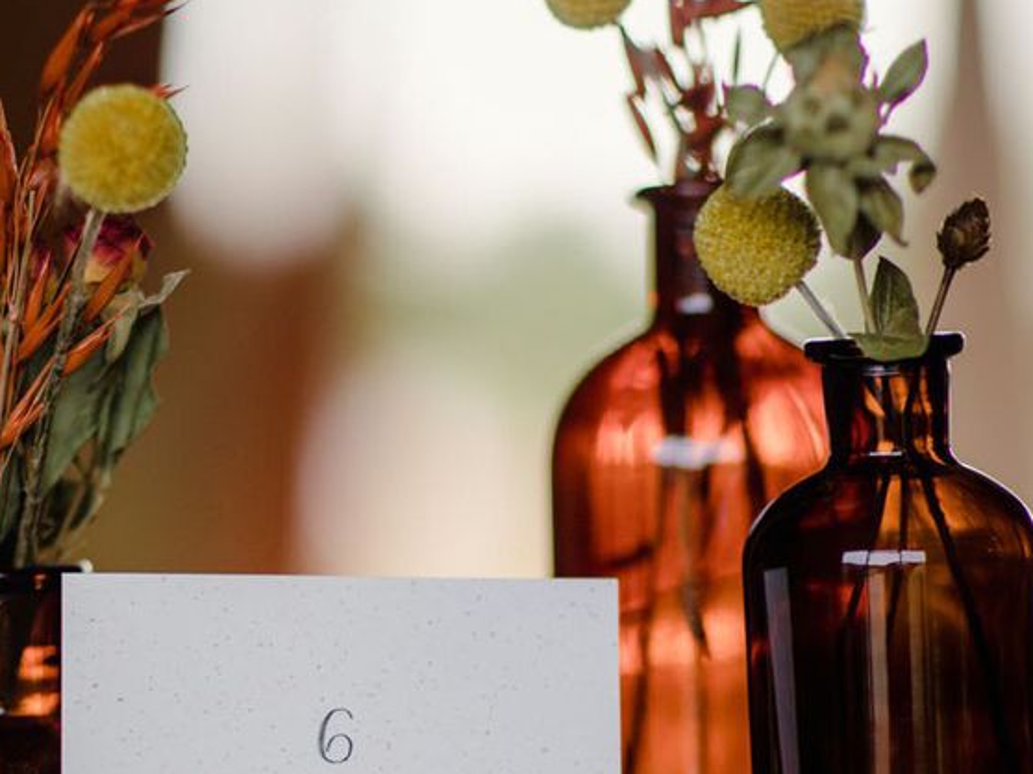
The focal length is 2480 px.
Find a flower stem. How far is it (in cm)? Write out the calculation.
Pixel: (52, 387)
Endpoints: (15, 565), (93, 210)
Apparent span = √((93 − 15)² + (565 − 210)²) = 363 px
True span ≈ 7.2 cm
Distance from the camera = focal length × true span ÷ apparent span = 2480 × 7.2 ÷ 363 = 49.2 cm
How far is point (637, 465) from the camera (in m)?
0.510
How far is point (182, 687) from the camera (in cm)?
46.2
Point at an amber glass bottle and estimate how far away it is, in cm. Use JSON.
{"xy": [682, 532], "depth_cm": 50.5}
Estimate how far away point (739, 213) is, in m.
0.462
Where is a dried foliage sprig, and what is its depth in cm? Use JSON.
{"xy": [37, 319], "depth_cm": 49.1}
